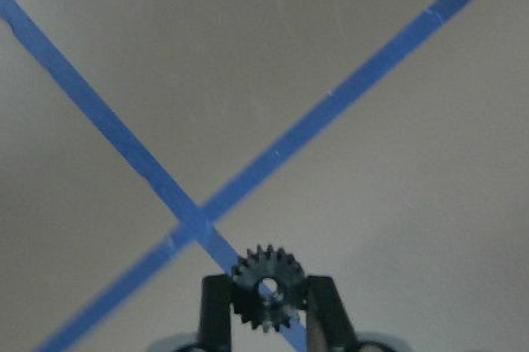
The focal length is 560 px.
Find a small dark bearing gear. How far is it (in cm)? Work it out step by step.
Position in the image: (268, 271)
Edge pixels: (269, 246), (269, 328)
Span in the image = 328 - 246 = 82 px
Real span ≈ 2.1 cm
Depth = focal length × real span / span in the image = 560 × 2.1 / 82 = 14.3 cm
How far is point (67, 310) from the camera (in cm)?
25.1
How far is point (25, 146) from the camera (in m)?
0.241
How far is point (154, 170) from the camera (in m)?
0.243
